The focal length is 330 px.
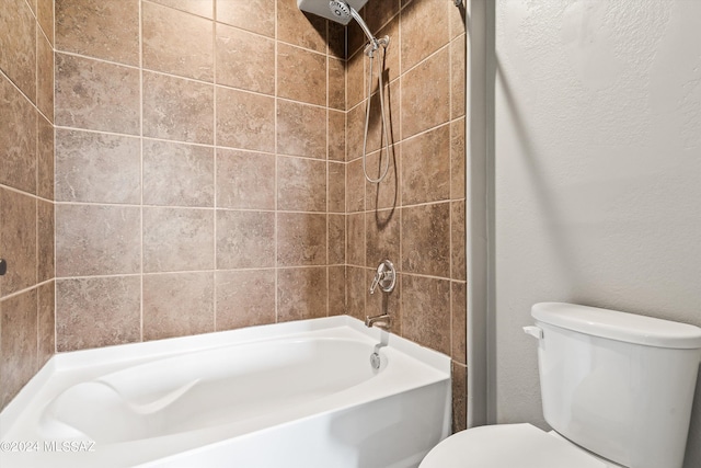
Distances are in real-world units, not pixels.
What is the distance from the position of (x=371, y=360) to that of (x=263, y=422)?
70 cm

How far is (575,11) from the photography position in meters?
0.98

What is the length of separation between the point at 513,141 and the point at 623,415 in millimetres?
833

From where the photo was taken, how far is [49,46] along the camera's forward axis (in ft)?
4.19

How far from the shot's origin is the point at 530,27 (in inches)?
43.6

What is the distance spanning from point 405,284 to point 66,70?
5.39 ft

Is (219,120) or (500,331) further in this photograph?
(219,120)

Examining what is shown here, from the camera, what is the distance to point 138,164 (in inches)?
57.2

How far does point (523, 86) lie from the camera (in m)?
1.13

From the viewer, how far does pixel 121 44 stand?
4.66ft

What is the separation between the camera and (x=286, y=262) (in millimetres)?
1783

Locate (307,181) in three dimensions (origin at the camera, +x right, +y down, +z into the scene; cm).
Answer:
(-24, -29, 184)

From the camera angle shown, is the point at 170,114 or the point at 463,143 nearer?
the point at 463,143

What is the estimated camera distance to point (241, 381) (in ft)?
5.09

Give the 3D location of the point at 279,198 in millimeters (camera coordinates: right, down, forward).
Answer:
(-373, -185, 1766)

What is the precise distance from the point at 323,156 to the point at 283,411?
4.32ft

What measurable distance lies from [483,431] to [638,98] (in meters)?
0.97

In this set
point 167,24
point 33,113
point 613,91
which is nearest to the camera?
point 613,91

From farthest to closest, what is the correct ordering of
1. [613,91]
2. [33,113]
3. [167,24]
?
[167,24] > [33,113] > [613,91]

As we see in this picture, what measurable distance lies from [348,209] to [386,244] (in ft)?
1.34

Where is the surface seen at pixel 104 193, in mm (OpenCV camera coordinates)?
(-1031, -170, 1402)

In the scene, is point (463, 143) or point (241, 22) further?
point (241, 22)

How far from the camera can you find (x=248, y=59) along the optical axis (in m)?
1.67
